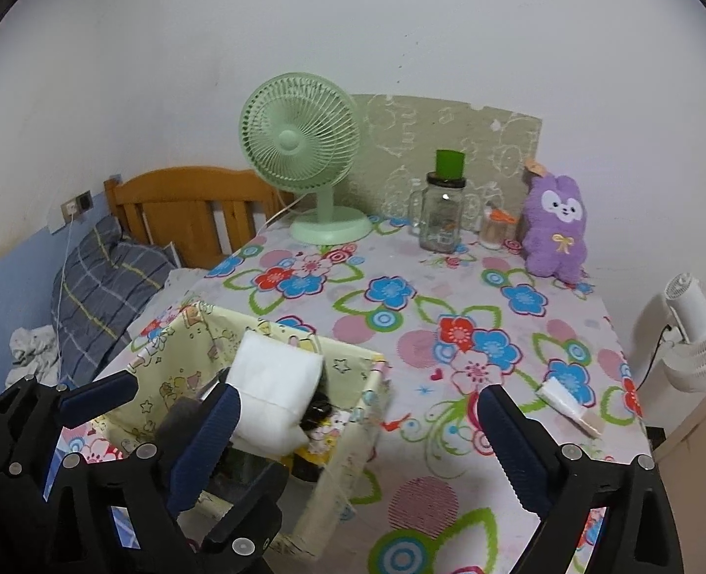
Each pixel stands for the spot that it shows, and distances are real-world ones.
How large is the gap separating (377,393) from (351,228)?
1.446ft

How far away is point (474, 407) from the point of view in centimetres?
27.9

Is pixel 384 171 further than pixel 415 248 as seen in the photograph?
Yes

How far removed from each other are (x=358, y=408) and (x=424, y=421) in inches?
4.94

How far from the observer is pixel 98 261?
2.730ft

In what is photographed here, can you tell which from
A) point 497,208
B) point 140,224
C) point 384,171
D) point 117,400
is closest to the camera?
point 117,400

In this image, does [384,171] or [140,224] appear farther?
[140,224]

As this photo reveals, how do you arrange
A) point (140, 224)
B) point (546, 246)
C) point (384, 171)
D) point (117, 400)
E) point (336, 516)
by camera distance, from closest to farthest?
point (117, 400) < point (336, 516) < point (546, 246) < point (384, 171) < point (140, 224)

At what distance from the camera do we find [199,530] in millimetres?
168

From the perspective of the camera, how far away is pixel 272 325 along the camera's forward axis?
24.5 centimetres

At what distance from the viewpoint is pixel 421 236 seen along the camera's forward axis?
0.552 m

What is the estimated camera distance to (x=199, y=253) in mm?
947

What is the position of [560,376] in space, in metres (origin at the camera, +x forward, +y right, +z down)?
(0.300, 0.256, 0.108)

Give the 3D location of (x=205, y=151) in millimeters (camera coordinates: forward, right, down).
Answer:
(760, -436, -407)

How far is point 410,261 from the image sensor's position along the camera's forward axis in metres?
0.524

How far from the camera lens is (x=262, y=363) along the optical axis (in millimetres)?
219

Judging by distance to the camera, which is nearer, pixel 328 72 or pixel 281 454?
pixel 281 454

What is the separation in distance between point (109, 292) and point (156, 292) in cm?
18.8

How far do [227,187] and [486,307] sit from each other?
0.713m

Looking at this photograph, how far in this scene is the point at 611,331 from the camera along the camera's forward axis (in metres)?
0.357

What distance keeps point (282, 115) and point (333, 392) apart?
0.405 metres

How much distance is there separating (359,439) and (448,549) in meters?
0.132

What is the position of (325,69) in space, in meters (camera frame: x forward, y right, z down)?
(0.548, -0.062, -0.486)
